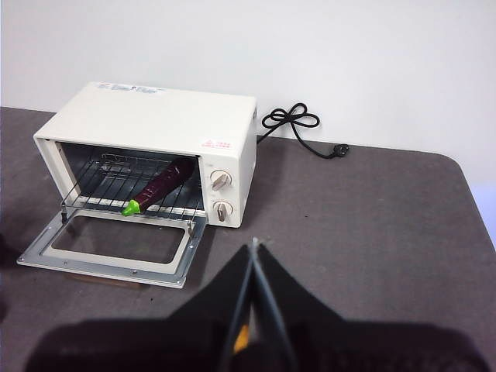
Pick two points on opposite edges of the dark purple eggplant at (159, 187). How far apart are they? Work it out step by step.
Real span ≈ 3.8 cm
Edges: (152, 179), (166, 195)
Apparent span = sqrt((166 - 152)^2 + (195 - 179)^2) = 21 px
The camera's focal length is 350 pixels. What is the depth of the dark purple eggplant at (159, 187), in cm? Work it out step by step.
Distance from the camera = focal length * real span / apparent span = 350 * 3.8 / 21 = 63.3 cm
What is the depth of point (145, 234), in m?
0.699
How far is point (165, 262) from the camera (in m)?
0.653
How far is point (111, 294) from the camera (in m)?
0.602
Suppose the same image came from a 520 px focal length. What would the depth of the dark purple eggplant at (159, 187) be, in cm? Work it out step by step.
Distance from the camera = focal length * real span / apparent span = 520 * 3.8 / 21 = 94.1 cm
